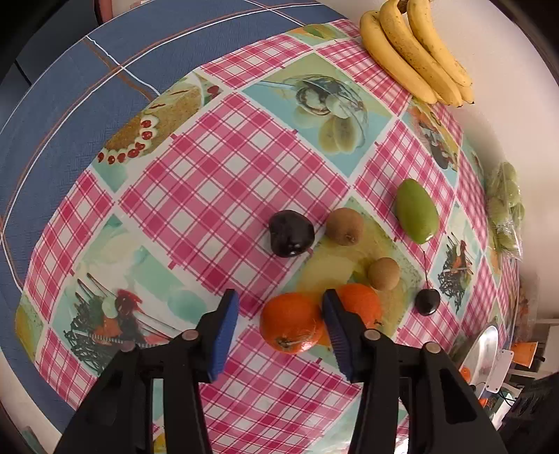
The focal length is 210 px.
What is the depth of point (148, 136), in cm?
12.4
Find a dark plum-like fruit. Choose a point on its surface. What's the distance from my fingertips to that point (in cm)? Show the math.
Where the fingertips would meet: at (278, 295), depth ≈ 13.1 cm
Dark plum-like fruit: at (292, 232), depth ≈ 12.3 cm
Ahead = object depth - fingertip depth = 12.3 - 13.1 = -0.8 cm
Right of the fingertips ≈ 0.8 cm
Down from the fingertips ≈ -3.9 cm
Distance = √(ahead² + right² + down²) = √((-0.8)² + 0.8² + (-3.9)²) = 4.1 cm
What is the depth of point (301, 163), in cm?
15.1
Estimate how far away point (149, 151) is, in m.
0.12
